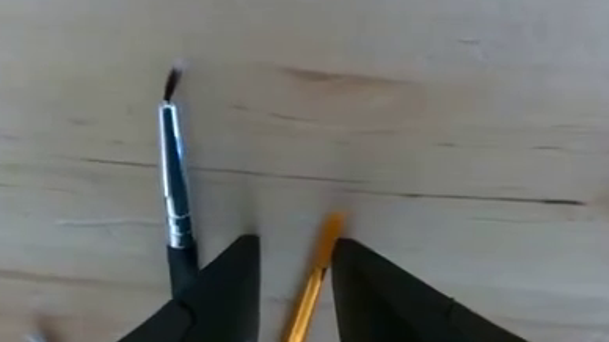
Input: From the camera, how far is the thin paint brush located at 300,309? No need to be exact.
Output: 12 centimetres
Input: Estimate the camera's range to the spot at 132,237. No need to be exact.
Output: 11 centimetres
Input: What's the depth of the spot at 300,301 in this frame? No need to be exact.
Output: 12 centimetres
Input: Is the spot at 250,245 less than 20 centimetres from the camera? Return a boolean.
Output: true
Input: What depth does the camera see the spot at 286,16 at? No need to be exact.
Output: 9 centimetres
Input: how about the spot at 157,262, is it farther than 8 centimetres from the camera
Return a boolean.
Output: true
